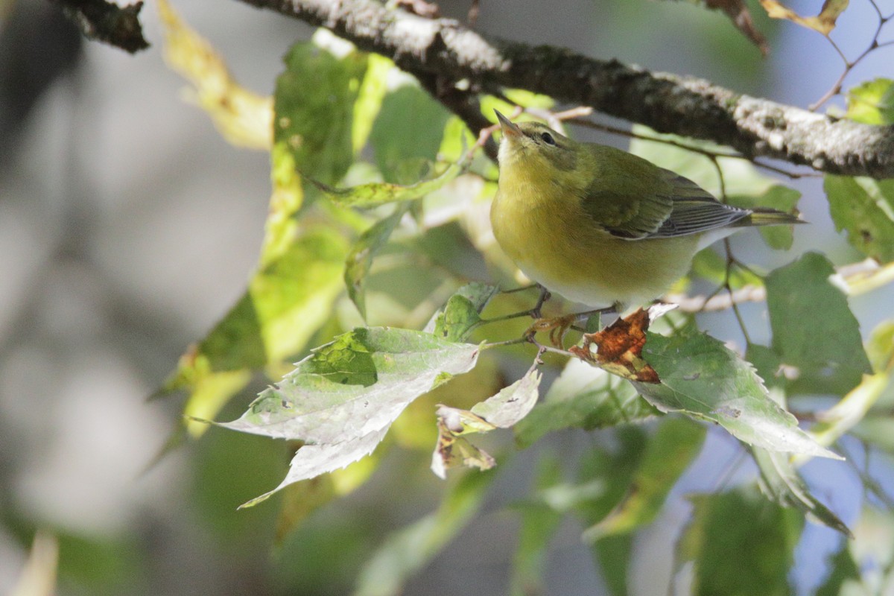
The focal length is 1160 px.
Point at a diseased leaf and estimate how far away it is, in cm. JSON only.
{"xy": [350, 395], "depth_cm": 37.3}
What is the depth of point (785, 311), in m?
0.464
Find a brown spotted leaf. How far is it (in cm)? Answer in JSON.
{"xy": [622, 346], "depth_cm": 37.0}
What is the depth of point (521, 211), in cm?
52.2
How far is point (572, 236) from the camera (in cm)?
51.8
